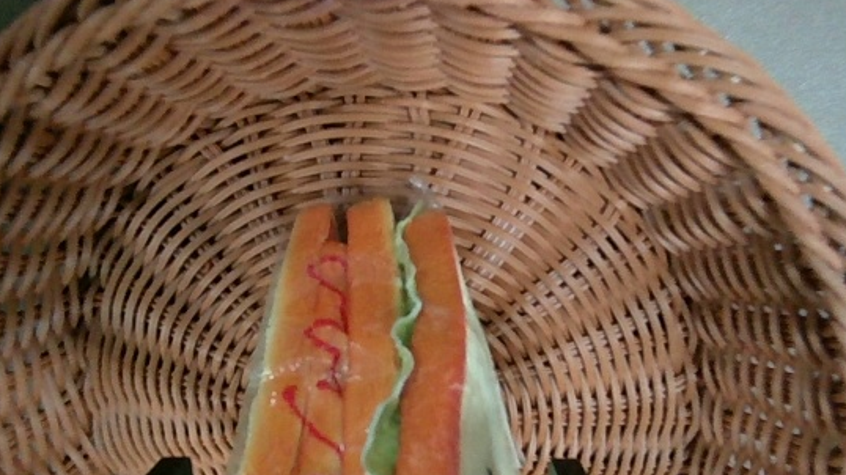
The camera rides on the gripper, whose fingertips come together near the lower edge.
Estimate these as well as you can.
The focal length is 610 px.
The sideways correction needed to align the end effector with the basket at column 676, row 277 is 9.2 centimetres right.
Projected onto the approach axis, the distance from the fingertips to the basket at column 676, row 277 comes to 3.4 centimetres.
